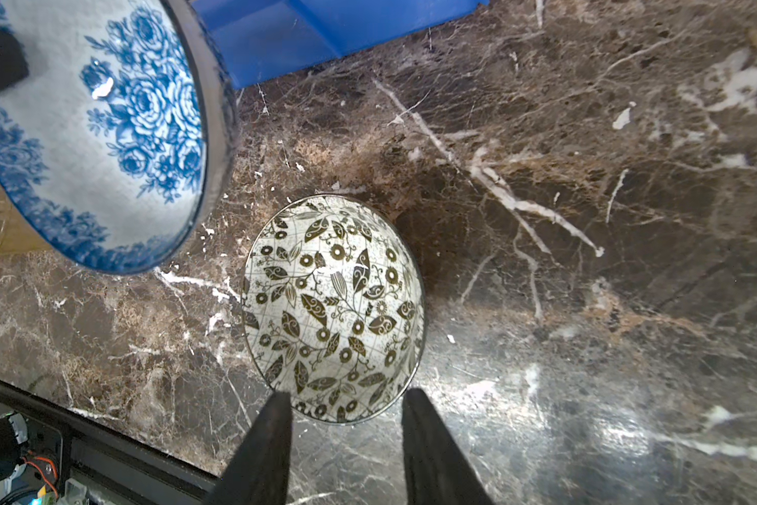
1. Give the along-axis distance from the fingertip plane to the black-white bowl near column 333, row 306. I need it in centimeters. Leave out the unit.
12.6
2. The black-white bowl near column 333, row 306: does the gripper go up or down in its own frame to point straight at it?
down
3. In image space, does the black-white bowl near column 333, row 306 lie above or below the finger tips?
above
